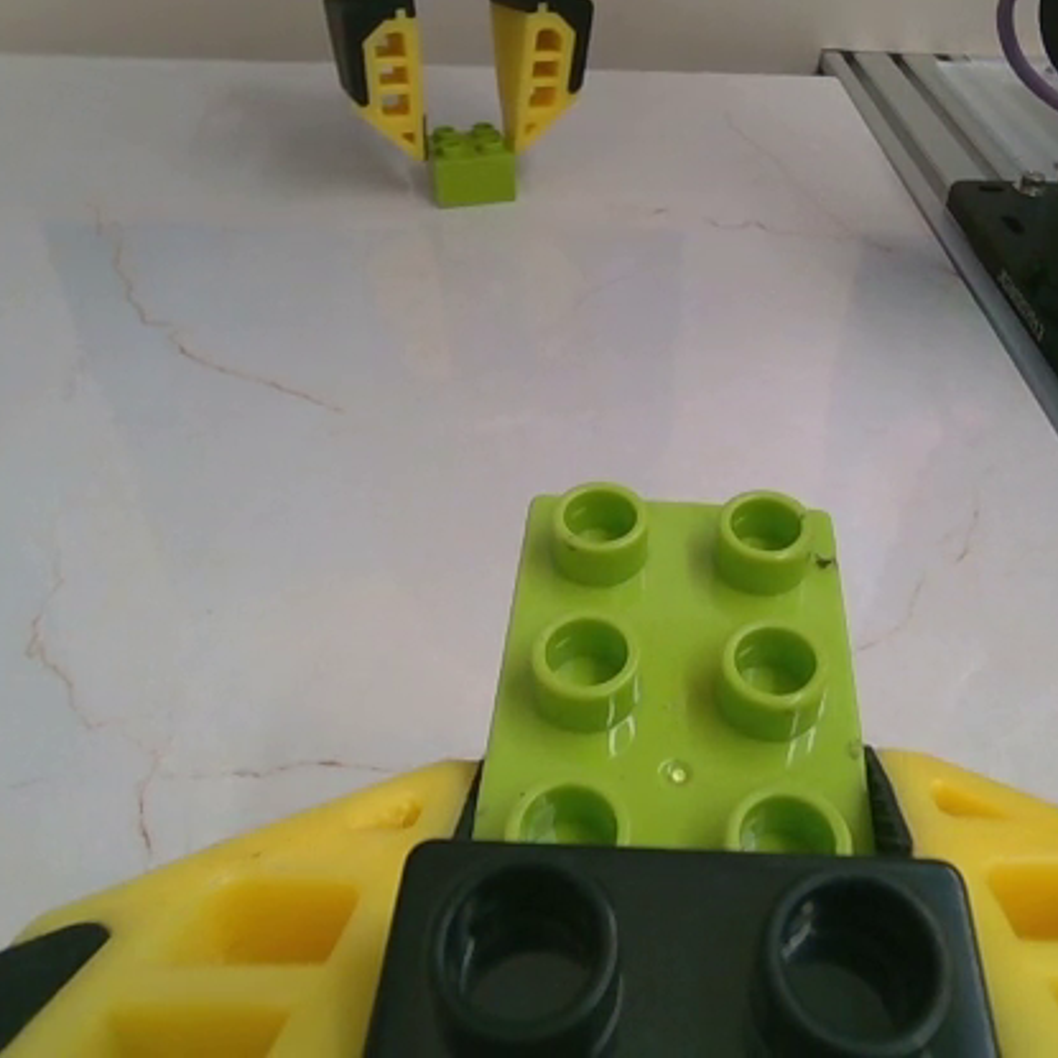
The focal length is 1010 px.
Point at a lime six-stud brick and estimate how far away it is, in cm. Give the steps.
Position in the image: (671, 651)
Endpoints: (504, 661), (853, 674)
Size in the image = sqrt((853 - 504)**2 + (674 - 661)**2) = 349 px
Physical size ~ 3.1 cm
Depth = focal length * physical size / size in the image = 1010 * 3.1 / 349 = 9.0 cm
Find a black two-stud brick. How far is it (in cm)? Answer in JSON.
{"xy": [671, 957], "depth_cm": 5.8}
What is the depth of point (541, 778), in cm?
8.1
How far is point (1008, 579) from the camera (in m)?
0.252
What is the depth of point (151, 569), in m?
0.240
